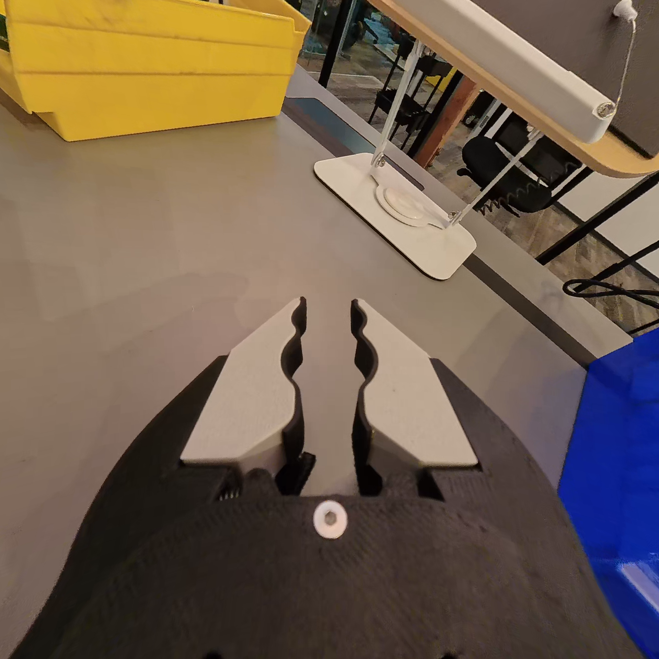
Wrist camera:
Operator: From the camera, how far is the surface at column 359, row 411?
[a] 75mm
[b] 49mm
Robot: [a]
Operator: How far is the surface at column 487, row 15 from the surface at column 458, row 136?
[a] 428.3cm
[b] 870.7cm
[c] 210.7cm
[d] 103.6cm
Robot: [a]
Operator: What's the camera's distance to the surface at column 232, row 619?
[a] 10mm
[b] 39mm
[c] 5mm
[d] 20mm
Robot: [b]
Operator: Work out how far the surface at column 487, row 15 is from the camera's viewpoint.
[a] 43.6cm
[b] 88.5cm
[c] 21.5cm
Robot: [c]
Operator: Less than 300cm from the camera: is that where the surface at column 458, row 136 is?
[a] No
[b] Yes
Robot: [a]
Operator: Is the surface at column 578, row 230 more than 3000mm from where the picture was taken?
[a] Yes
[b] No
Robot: [b]
